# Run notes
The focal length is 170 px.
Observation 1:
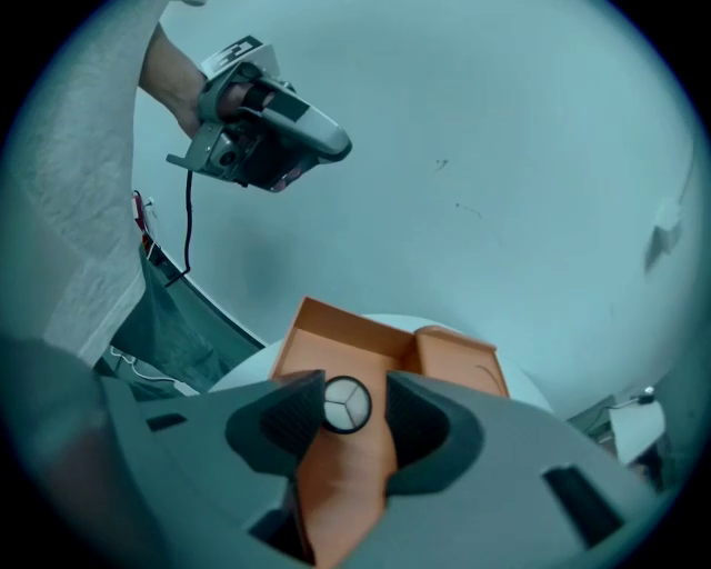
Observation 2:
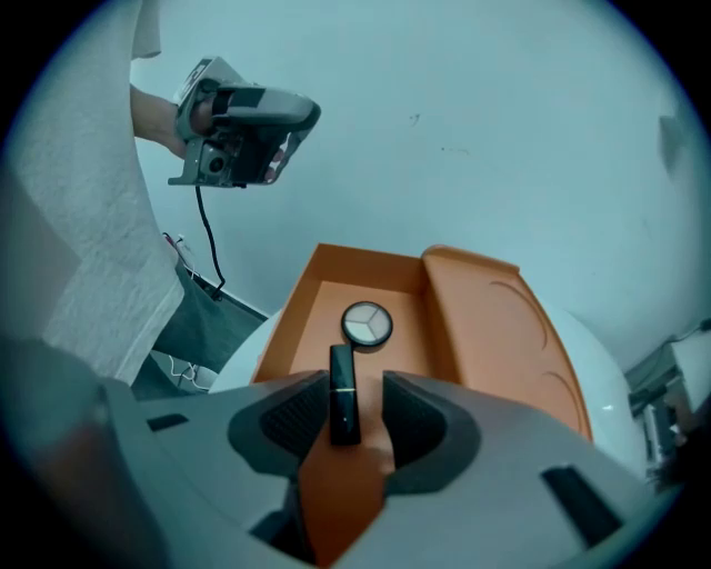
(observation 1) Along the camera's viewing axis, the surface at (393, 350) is 18 centimetres out.
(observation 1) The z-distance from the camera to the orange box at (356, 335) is 17 centimetres.
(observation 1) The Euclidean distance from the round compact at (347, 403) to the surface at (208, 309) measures 103 centimetres.
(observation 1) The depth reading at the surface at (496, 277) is 26 centimetres.
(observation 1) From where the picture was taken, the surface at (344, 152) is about 13 centimetres away.
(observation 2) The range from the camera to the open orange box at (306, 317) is 17 centimetres.
